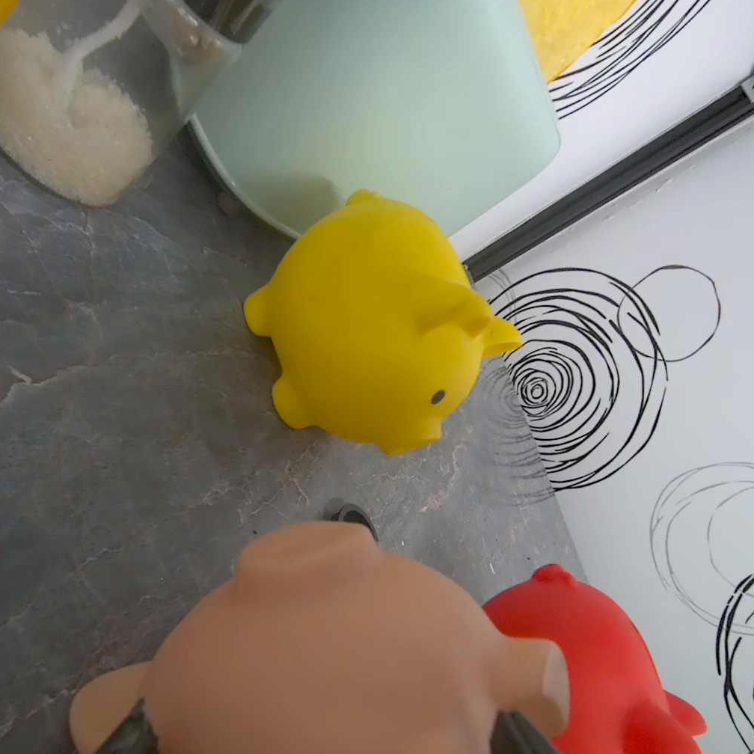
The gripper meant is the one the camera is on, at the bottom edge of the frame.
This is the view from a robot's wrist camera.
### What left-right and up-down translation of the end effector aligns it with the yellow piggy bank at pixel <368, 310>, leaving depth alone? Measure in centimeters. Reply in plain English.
To center the yellow piggy bank at pixel <368, 310> on the tool axis, the gripper moves 2.1 cm right and 3.7 cm up.

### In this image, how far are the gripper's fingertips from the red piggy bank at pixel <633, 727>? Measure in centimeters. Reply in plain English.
From the end effector fingertips to the red piggy bank at pixel <633, 727> it is 22.2 cm.

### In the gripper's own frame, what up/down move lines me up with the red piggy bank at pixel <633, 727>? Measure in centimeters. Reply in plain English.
In the gripper frame, the vertical correction needed to align with the red piggy bank at pixel <633, 727> is 13.4 cm down.

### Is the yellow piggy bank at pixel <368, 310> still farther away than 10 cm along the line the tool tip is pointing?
Yes.

